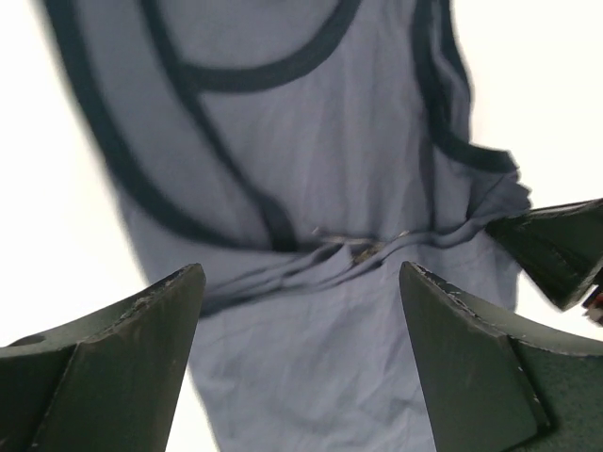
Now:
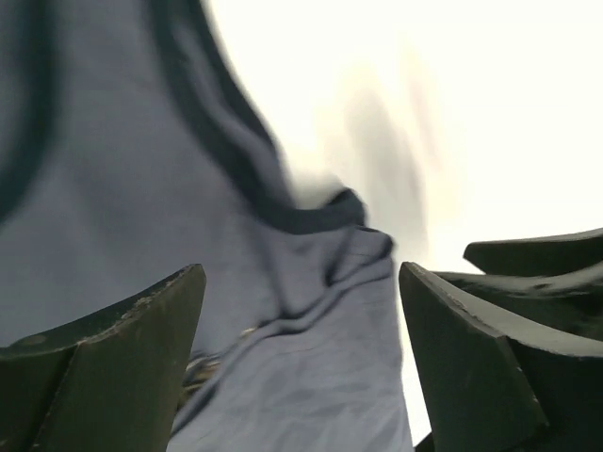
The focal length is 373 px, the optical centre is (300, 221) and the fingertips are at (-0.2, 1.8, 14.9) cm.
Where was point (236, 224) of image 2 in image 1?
[421, 139]
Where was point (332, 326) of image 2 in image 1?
[466, 253]
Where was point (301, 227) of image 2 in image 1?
[466, 157]
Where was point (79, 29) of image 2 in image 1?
out of view
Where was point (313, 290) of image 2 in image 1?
[458, 215]
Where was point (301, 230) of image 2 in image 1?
[465, 160]
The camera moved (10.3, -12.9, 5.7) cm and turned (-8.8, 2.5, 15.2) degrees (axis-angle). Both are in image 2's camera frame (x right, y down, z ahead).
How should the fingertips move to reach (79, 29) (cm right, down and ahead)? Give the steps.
Match in image 1: out of view, so can't triangulate
Estimated depth: about 18.5 cm
Right of the camera = (x - centre x) * depth / focal length = (79 - 300) * 18.5 / 373 = -11.0 cm
Down from the camera = (y - centre y) * depth / focal length = (29 - 221) * 18.5 / 373 = -9.5 cm
Offset = (right, down, depth) - fingertips = (-11.0, -9.5, 18.5) - (-0.2, 1.8, 14.9) = (-10.8, -11.3, 3.6) cm
Between the fingers? no
